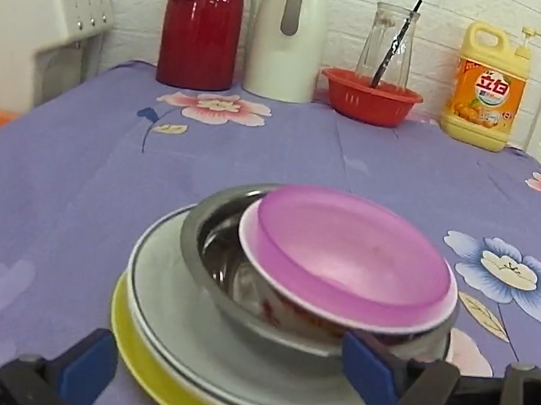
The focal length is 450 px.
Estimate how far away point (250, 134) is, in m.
0.54
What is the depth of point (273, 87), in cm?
72.3
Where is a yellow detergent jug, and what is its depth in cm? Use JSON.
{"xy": [493, 73], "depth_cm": 70.7}
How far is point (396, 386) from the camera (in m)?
0.10
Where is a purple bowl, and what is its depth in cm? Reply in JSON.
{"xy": [336, 252], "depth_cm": 22.4}
